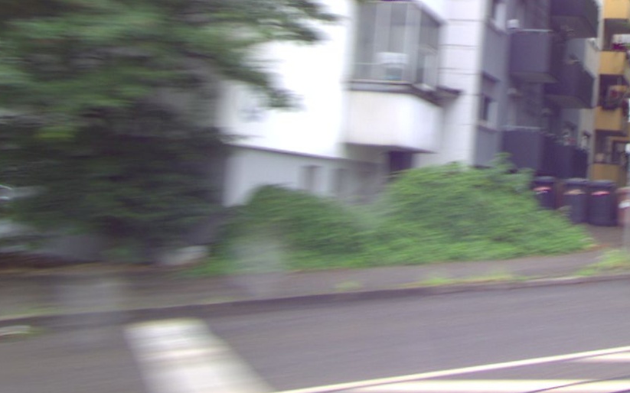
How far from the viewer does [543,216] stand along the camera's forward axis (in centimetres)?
1347

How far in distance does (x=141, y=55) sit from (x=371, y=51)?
258 inches

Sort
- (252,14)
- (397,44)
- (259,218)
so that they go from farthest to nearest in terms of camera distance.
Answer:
(397,44)
(259,218)
(252,14)

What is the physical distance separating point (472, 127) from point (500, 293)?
11.2 m

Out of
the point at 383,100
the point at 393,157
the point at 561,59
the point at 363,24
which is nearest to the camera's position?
the point at 383,100

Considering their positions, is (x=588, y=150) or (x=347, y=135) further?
(x=588, y=150)

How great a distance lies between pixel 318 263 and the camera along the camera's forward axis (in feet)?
36.6

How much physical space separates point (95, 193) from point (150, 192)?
67 cm

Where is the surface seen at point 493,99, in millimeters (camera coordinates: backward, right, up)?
(-21245, 5116, 2698)

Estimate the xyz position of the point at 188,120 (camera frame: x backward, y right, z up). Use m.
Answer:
(-11.63, -1.78, 1.08)

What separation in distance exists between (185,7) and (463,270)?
5.44m

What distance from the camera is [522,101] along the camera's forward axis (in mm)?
24373

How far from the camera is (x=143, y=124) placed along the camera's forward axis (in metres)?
11.9

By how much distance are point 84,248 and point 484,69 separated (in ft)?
38.5

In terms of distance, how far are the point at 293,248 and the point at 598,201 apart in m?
8.38

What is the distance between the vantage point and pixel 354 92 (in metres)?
14.8

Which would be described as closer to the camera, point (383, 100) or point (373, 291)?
point (373, 291)

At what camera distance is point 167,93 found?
11817mm

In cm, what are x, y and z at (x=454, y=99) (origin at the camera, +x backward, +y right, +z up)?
(-1855, 346, 234)

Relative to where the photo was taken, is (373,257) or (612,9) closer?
(373,257)

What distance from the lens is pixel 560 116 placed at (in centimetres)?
2959

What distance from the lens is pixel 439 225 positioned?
41.3 feet

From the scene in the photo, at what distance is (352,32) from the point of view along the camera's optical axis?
15.2 meters
